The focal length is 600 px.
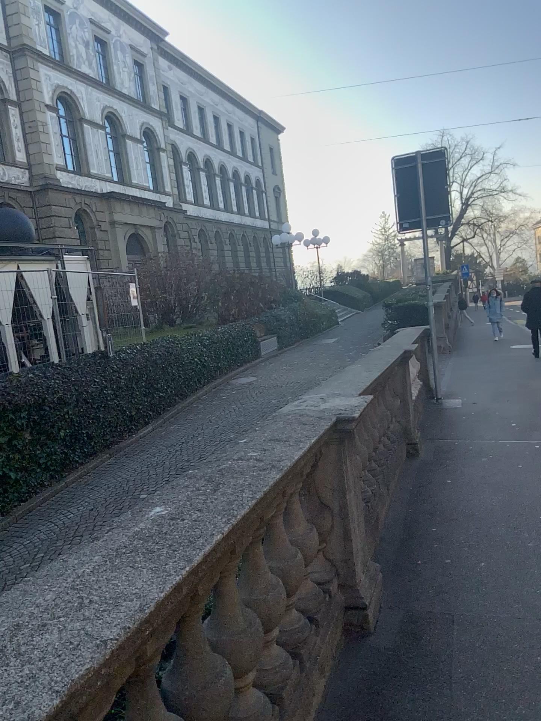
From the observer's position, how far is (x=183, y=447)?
7.24 ft

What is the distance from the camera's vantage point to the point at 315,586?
8.79ft

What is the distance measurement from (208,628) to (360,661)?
1.12 metres

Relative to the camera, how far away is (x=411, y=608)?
298 cm

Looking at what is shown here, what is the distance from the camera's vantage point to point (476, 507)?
4.27m

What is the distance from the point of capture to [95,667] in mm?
929

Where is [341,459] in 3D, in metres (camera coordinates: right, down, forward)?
(0.34, 0.51, 2.86)

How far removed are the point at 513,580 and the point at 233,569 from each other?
2017mm

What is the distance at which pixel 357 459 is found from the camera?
359 centimetres

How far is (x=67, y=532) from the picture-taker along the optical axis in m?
1.45

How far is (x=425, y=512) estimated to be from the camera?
4.24 m

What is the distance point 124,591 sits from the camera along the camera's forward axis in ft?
3.64

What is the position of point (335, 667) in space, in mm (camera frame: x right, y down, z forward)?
(282, 1344, 2545)

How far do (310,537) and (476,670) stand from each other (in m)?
0.86

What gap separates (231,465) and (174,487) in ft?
0.79

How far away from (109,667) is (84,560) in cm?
27

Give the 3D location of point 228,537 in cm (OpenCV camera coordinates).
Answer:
(-10, 46, 149)
